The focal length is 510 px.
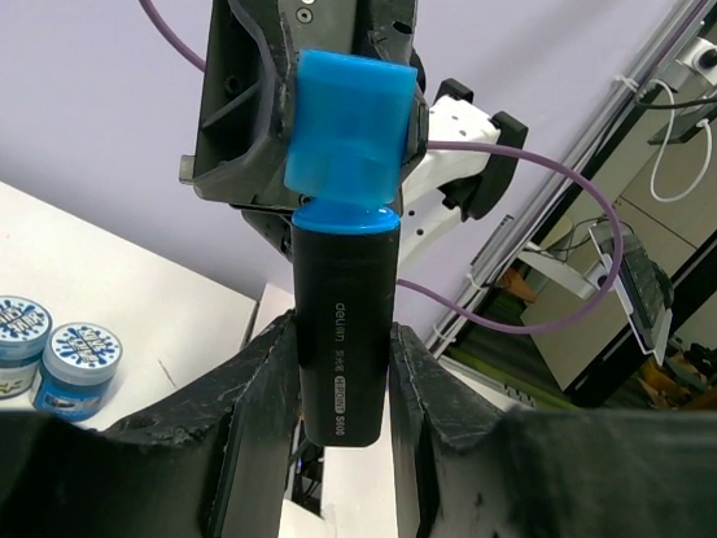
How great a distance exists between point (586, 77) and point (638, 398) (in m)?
3.894

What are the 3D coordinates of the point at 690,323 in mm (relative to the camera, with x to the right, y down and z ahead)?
(2236, 367, 3372)

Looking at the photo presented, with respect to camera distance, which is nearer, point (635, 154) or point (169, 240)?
point (169, 240)

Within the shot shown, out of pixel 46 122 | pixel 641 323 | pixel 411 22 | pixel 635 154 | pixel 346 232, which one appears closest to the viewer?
pixel 346 232

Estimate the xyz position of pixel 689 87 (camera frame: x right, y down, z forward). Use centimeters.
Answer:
(43.4, -23.8, 66.2)

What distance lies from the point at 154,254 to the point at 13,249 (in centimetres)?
18.6

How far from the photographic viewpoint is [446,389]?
9.3cm

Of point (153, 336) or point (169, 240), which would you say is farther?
point (169, 240)

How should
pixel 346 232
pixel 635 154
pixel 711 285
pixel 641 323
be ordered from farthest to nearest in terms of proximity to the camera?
pixel 635 154, pixel 711 285, pixel 641 323, pixel 346 232

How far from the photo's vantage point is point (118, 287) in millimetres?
663

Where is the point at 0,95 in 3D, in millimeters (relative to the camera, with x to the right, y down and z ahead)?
(-495, -241, 706)

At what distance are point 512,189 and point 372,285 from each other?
686 mm

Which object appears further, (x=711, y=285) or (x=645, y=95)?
(x=711, y=285)

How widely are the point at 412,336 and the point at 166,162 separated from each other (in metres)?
0.700

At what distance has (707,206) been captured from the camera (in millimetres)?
2967

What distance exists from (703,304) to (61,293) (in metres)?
3.743

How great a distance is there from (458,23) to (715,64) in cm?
32.7

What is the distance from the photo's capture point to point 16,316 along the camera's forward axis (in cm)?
45.1

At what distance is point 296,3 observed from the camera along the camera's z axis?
0.173 metres

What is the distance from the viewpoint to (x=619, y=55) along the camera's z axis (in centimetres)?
68.0

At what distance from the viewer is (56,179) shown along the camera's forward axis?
758mm

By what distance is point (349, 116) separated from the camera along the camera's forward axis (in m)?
0.111

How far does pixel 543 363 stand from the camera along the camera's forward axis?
3.629 metres
